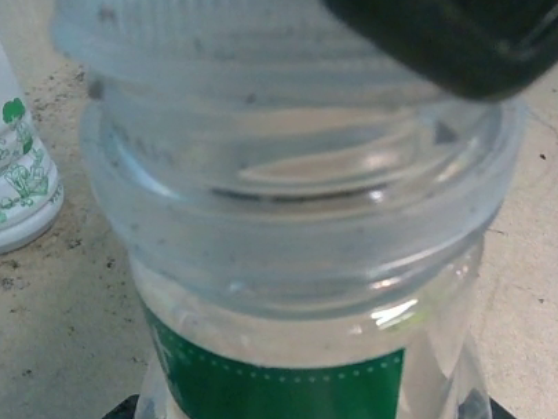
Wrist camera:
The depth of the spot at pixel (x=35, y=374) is 0.208 m.
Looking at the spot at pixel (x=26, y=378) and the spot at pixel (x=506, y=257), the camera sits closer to the spot at pixel (x=26, y=378).
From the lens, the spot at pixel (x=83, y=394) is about 0.199 m away.
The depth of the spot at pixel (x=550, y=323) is 0.209 m.
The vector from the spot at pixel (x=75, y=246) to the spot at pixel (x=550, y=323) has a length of 0.217 m.
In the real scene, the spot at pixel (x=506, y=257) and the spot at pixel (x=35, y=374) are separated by 0.205 m, point to point.
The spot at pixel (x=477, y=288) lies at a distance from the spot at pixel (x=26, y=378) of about 0.186 m.
